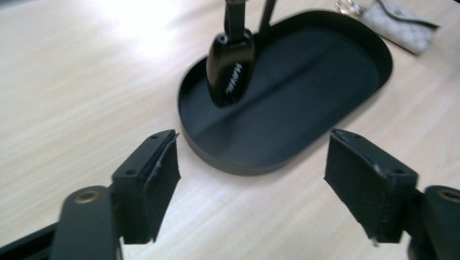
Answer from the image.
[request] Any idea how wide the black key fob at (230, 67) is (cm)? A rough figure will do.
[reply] 4 cm
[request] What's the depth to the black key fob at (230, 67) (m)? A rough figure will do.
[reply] 0.19 m
